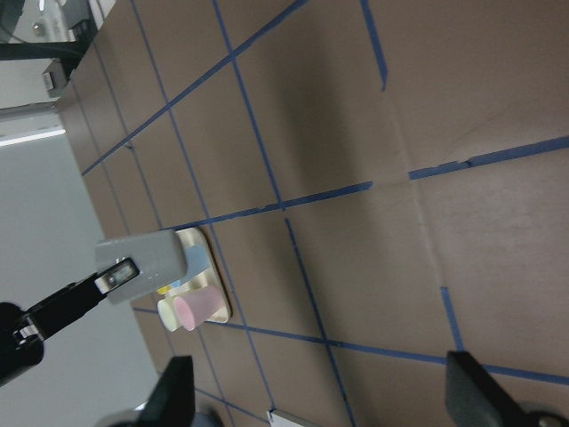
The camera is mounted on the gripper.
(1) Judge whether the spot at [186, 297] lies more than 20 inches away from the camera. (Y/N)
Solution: Y
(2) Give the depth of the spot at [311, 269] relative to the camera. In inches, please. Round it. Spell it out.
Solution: twenty-five inches
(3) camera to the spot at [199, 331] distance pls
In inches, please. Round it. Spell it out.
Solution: forty-one inches
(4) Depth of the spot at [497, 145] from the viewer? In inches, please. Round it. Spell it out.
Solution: fifteen inches
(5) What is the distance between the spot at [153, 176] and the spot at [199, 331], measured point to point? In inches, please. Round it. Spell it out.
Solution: sixteen inches
